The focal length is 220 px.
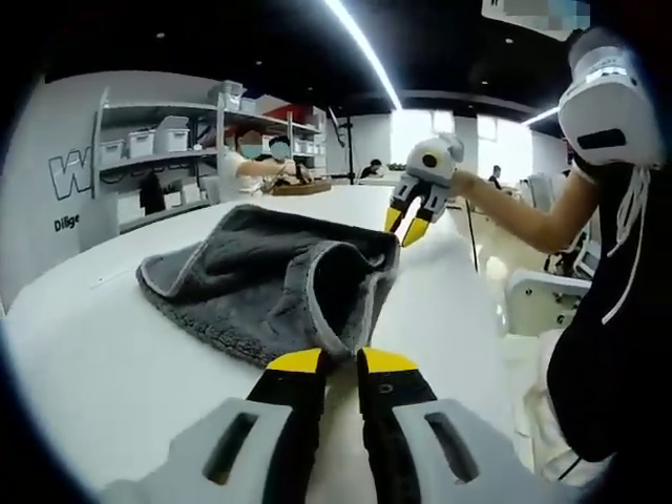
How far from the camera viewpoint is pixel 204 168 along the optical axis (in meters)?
2.494

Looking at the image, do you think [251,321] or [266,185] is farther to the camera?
[266,185]

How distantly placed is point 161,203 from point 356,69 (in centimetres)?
375.6

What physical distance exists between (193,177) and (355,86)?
12.098ft

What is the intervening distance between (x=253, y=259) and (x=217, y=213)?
2.432 feet

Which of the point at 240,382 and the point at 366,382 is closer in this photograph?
the point at 366,382

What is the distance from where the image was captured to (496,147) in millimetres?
4274

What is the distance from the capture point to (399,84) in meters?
3.723

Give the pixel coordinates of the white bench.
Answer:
(96, 348)

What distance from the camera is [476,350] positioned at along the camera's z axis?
0.472 ft

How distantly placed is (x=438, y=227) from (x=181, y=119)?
8.140 ft

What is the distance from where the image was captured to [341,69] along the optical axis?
299.4 cm

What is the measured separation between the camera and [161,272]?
233 mm

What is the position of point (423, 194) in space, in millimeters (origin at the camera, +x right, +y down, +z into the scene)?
(139, -94, 340)

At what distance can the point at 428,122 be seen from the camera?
15.774ft

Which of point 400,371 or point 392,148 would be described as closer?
point 400,371

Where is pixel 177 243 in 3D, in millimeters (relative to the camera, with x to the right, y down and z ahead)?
(-397, -22, 442)

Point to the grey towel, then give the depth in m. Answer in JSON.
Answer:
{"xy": [261, 279], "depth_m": 0.229}

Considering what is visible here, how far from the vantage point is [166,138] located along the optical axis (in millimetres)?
1423
